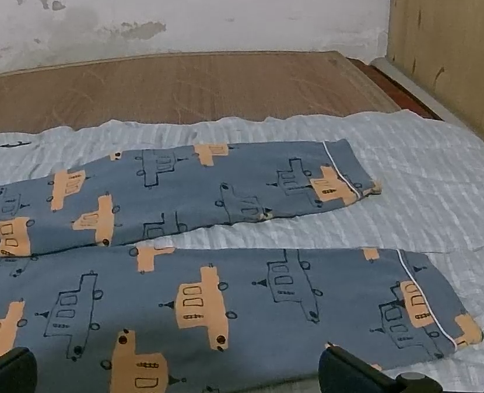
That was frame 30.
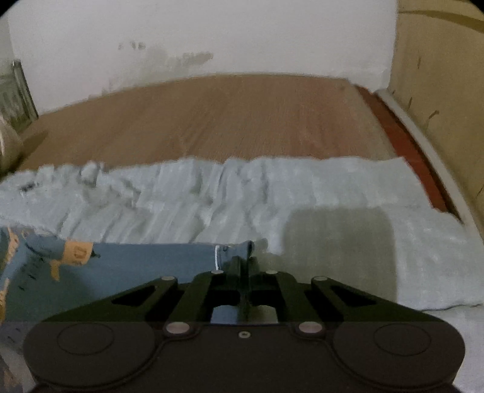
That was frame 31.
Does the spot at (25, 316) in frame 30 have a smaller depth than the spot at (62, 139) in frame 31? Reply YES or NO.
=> YES
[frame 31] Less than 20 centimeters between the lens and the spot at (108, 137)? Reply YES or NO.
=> NO
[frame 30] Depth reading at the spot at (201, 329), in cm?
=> 33.7
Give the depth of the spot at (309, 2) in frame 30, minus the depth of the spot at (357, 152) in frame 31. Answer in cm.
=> 92.6
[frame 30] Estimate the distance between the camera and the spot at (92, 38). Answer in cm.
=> 132.1
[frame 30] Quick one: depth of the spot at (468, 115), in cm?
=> 94.2
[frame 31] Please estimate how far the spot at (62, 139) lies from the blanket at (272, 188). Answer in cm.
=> 85.8
